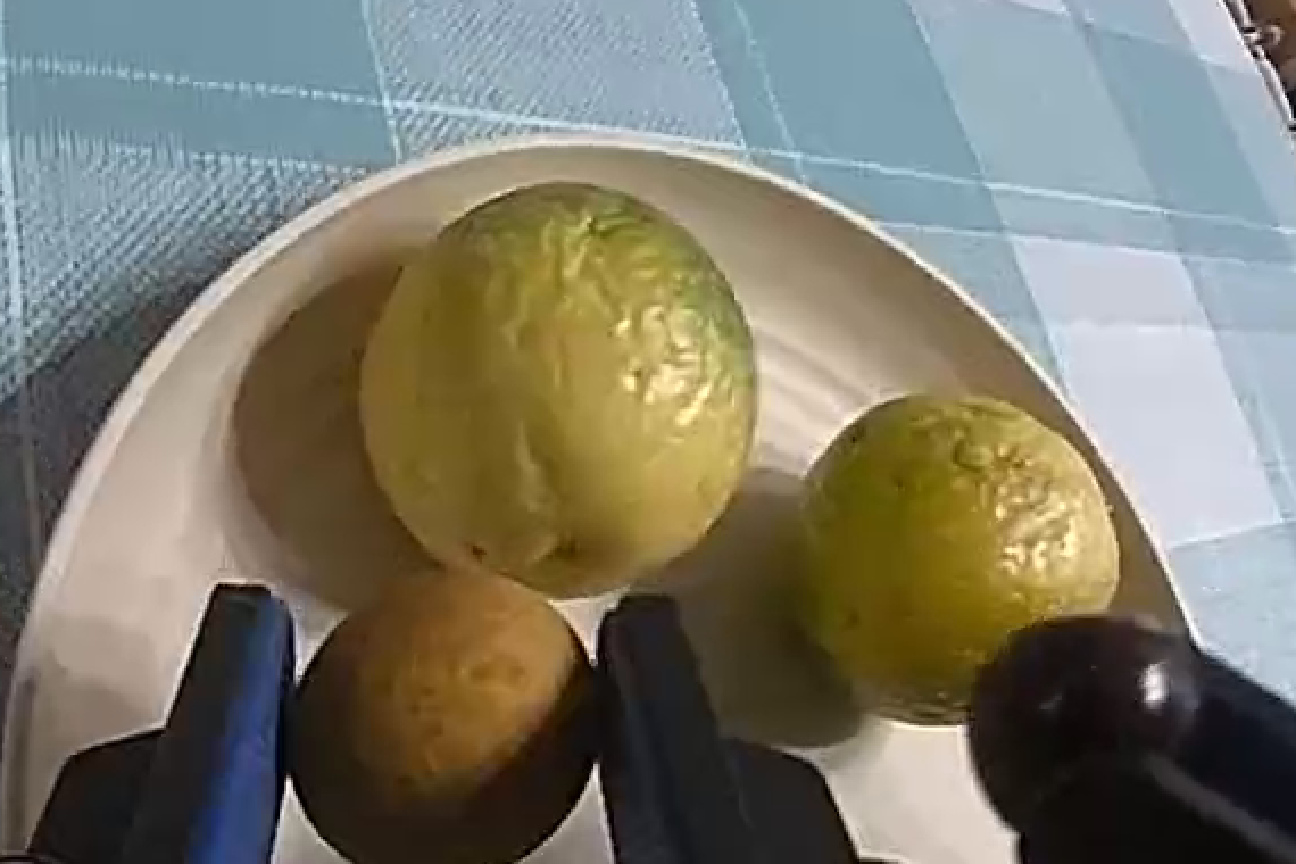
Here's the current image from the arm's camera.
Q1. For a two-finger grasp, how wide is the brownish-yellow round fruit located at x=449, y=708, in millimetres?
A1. 28 mm.

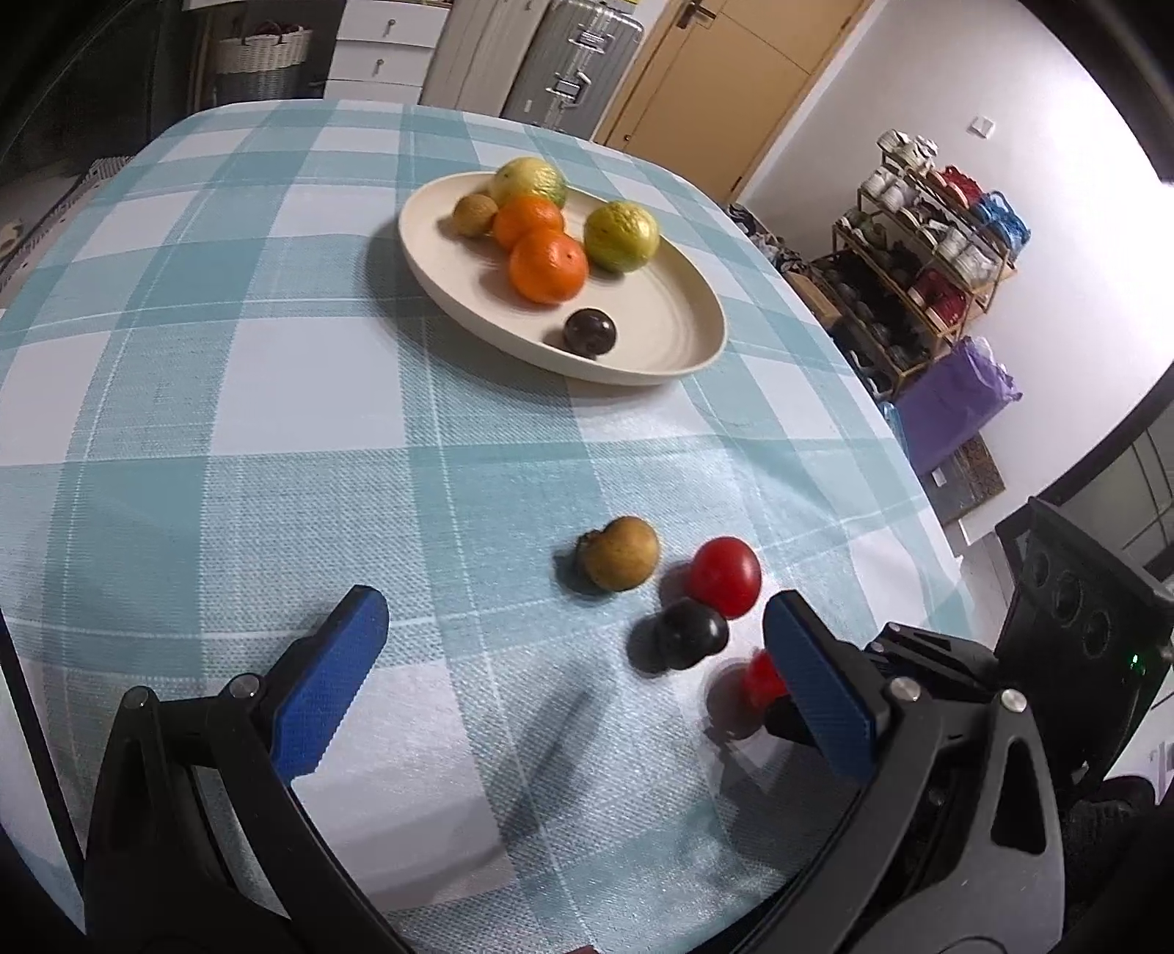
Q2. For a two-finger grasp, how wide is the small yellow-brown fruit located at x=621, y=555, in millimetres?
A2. 27 mm.

